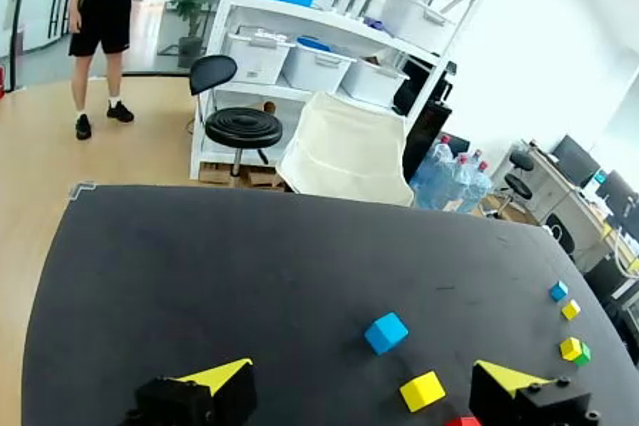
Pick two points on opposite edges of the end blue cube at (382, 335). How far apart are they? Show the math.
True size ≈ 4.1 cm
Opposite edges: (371, 344), (401, 322)
Apparent size = sqrt((401 - 371)^2 + (344 - 322)^2) = 37 px
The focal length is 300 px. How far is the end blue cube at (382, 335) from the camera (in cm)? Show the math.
Distance from the camera = focal length * true size / apparent size = 300 * 4.1 / 37 = 33.2 cm
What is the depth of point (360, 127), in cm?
129.0
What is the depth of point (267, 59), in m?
1.073
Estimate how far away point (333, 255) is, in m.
0.395
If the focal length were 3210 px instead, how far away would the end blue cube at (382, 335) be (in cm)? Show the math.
Distance from the camera = focal length * true size / apparent size = 3210 * 4.1 / 37 = 355.7 cm
